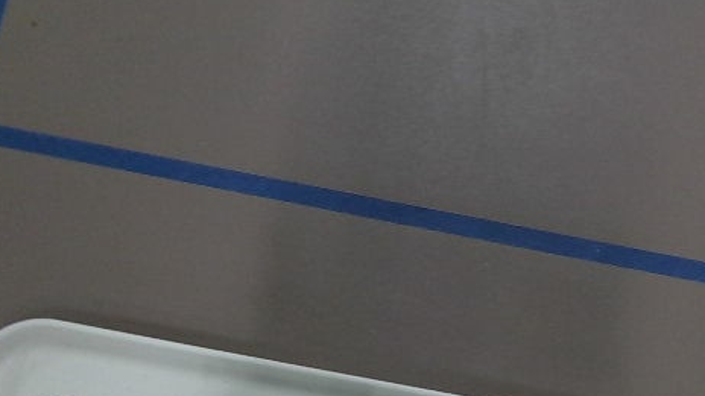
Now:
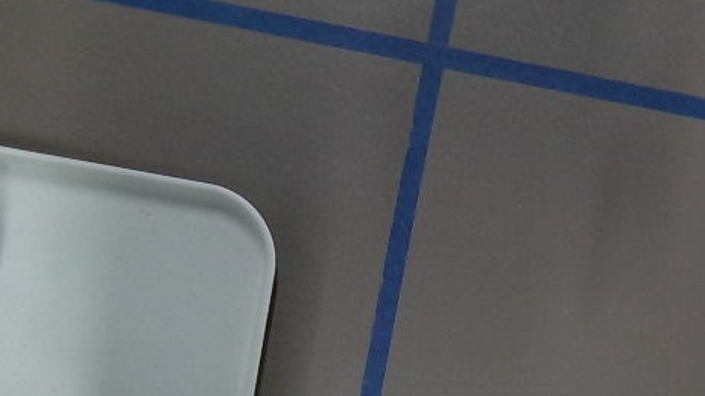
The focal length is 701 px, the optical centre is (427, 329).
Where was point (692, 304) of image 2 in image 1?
out of view
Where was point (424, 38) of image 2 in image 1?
out of view
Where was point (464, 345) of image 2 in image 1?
out of view
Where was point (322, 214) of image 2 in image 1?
out of view
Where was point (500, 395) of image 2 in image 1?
out of view
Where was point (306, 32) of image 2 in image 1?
[659, 266]
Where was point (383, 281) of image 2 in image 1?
out of view
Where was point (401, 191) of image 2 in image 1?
out of view
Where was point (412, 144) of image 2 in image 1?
out of view
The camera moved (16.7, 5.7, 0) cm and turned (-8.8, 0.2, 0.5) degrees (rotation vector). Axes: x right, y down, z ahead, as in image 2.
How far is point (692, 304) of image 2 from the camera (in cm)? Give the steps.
In image 1: out of view, so can't triangulate
Estimated depth: about 34.5 cm
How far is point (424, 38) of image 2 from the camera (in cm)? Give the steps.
In image 1: out of view, so can't triangulate
Estimated depth: about 33.0 cm
